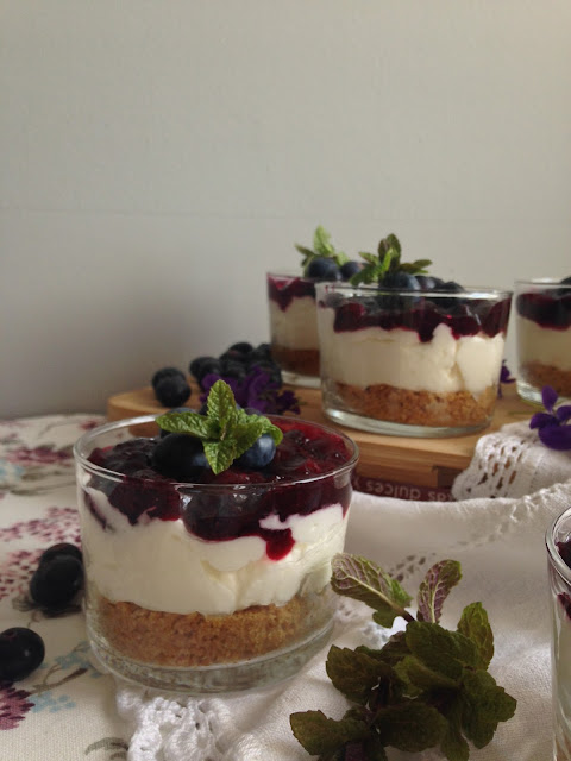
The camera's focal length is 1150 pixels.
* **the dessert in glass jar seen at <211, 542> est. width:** 3 in.
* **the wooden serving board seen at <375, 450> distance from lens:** 19 in.
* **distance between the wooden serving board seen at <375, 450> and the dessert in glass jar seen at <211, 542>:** 6 in.
